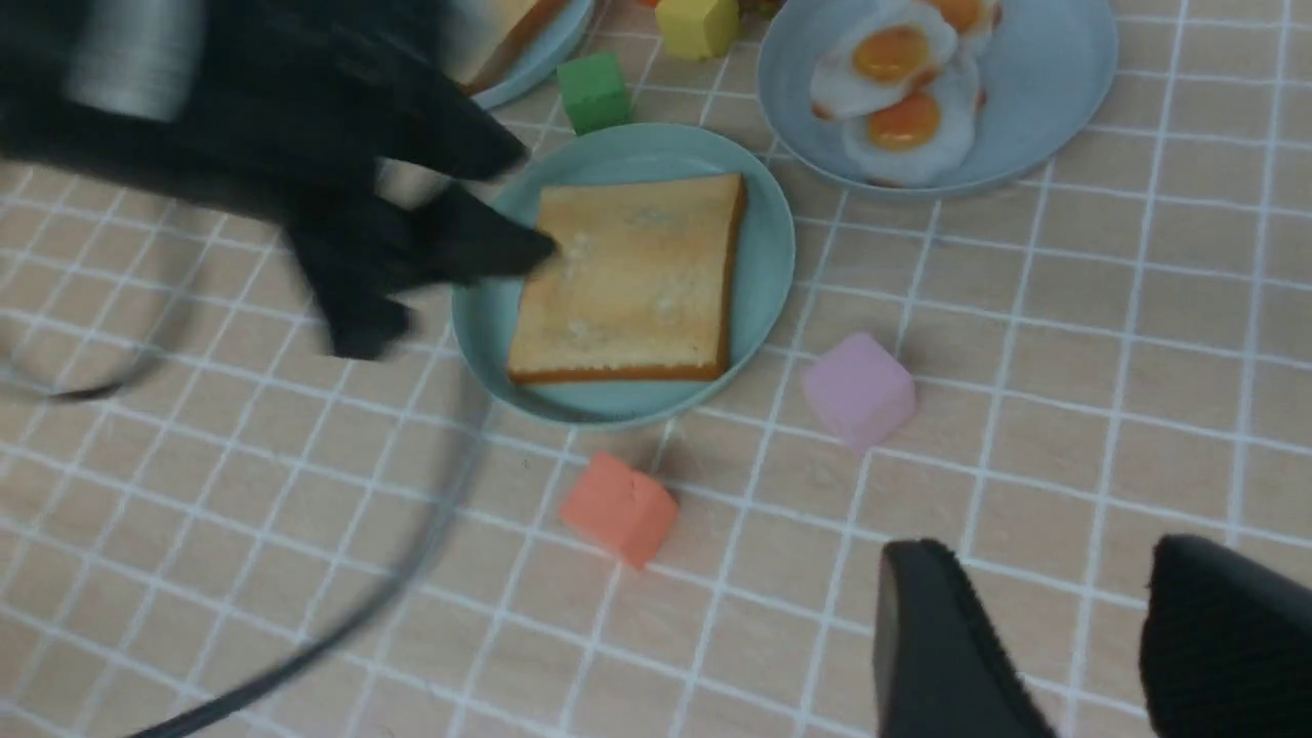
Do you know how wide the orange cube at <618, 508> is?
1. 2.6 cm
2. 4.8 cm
2. 4.8 cm
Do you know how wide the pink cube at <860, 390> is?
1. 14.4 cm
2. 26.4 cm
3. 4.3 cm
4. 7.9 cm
3. 4.3 cm
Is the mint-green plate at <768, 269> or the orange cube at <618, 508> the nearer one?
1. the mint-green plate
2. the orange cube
2. the orange cube
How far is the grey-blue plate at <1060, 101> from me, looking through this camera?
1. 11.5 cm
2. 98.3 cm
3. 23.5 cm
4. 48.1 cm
4. 48.1 cm
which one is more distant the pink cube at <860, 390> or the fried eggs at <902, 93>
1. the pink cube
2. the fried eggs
2. the fried eggs
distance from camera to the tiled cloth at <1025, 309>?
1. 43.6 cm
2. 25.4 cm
1. 43.6 cm
